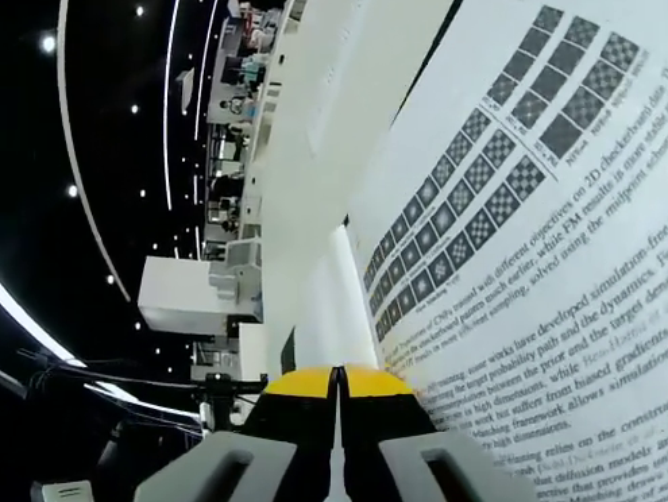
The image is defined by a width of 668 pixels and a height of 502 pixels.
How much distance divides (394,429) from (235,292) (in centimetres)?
403.7

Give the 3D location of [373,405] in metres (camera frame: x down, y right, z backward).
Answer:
(0.048, 0.012, -0.078)

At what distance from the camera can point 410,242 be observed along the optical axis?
9.6cm

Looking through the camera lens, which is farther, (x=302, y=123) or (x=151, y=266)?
(x=151, y=266)

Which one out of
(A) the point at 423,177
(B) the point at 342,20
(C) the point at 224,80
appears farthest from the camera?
(C) the point at 224,80

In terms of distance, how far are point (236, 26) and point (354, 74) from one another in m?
4.979

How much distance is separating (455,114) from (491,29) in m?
0.034

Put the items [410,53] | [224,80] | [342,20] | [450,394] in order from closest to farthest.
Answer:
[450,394]
[410,53]
[342,20]
[224,80]

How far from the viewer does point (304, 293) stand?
273mm

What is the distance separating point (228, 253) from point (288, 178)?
2974 millimetres

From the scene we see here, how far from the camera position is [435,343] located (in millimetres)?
78

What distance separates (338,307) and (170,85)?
5.689 m

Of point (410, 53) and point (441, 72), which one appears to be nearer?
point (441, 72)

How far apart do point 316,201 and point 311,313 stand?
10.2cm

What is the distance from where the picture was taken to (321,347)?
19.9cm

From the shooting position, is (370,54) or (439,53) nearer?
(439,53)

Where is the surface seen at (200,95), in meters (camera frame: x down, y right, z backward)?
(-3.300, -2.841, -4.918)

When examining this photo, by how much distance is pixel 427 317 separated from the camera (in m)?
0.084

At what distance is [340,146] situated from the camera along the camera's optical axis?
0.207 meters

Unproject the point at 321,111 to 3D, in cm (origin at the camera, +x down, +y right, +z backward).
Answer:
(-14.5, -1.2, -27.0)

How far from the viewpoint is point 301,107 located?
382 mm

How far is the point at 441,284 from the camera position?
7.9cm

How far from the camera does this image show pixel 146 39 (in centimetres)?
260.9
